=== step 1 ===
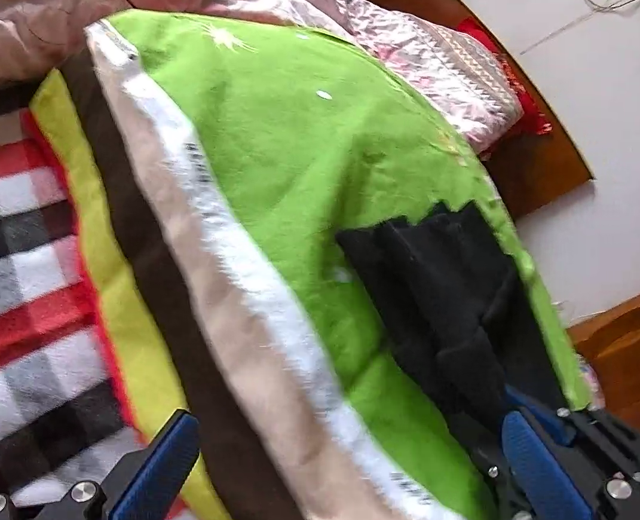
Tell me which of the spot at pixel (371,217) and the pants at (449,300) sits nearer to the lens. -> The nearer one is the pants at (449,300).
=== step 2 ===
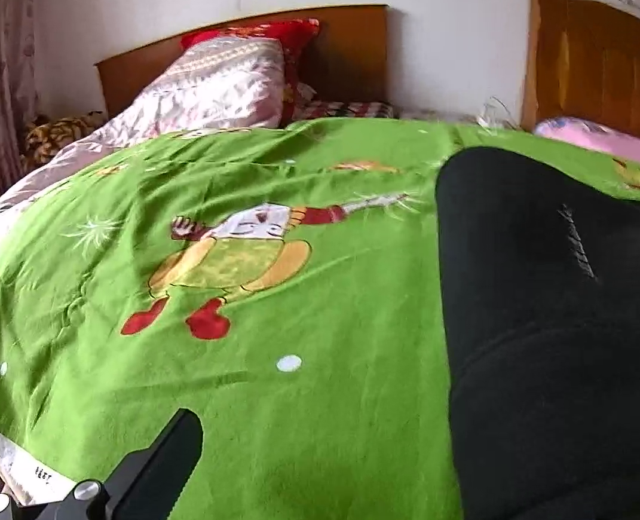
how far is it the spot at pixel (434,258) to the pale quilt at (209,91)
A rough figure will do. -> approx 1149 mm
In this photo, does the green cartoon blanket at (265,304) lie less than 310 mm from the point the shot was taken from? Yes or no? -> yes
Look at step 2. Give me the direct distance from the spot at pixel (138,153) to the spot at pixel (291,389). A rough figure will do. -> Just about 394 mm.
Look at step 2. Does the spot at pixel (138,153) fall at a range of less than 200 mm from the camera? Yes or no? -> no
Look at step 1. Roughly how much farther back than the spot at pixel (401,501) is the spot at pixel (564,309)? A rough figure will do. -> It's 1334 mm deeper.
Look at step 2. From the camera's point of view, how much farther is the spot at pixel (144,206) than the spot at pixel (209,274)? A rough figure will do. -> About 67 mm.
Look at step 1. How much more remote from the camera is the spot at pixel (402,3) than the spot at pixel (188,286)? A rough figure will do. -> It's 1253 mm deeper.
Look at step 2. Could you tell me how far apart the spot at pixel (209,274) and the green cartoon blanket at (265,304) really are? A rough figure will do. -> I'd say 48 mm.
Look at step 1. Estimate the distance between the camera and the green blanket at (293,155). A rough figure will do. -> Its depth is about 209 mm.
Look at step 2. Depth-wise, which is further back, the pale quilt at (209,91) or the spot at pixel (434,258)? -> I'd go with the pale quilt at (209,91).
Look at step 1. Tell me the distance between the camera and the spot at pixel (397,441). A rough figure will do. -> I'd estimate 165 mm.
